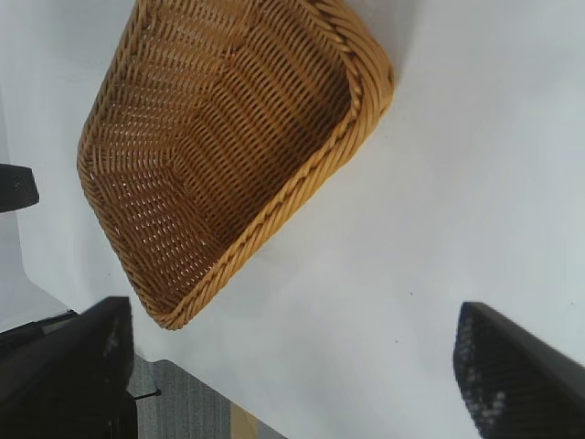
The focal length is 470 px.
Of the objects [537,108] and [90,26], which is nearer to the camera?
[537,108]

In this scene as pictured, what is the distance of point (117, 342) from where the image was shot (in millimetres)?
107

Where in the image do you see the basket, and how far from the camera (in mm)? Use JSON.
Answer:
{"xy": [366, 101], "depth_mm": 248}

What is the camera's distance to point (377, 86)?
0.249 metres

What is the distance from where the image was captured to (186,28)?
1.073 ft

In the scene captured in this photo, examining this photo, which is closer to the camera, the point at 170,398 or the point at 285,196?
the point at 285,196

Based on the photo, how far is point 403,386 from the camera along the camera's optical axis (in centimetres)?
33.5

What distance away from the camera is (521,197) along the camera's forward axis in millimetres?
260

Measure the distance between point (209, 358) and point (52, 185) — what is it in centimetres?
34.4

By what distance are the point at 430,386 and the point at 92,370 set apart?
0.276 meters

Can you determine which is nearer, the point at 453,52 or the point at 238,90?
the point at 453,52

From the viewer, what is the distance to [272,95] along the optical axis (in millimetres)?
346

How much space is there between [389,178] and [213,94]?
167 mm

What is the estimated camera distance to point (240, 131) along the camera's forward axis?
37.2cm

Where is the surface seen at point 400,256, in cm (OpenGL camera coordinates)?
(7.0, -3.1, -31.3)

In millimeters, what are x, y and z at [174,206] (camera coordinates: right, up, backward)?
(-110, 4, -414)

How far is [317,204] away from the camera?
348 millimetres

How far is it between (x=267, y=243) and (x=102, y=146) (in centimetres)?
15.6
